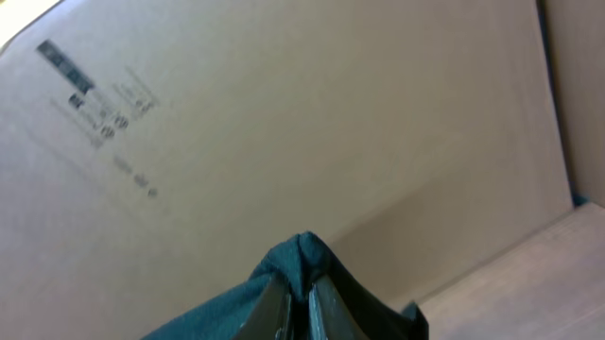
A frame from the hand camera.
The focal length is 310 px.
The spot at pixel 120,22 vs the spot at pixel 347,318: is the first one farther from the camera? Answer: Yes.
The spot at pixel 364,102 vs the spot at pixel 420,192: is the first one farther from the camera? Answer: No.
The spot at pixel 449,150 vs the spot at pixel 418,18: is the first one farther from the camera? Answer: Yes.
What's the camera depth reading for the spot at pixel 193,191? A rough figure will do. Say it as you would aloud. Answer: Four hundred sixty-nine millimetres.
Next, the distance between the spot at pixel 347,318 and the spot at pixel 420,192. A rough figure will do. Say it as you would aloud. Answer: Five hundred thirty-one millimetres.
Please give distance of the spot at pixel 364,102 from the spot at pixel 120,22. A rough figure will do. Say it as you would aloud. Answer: Three hundred thirty-six millimetres.
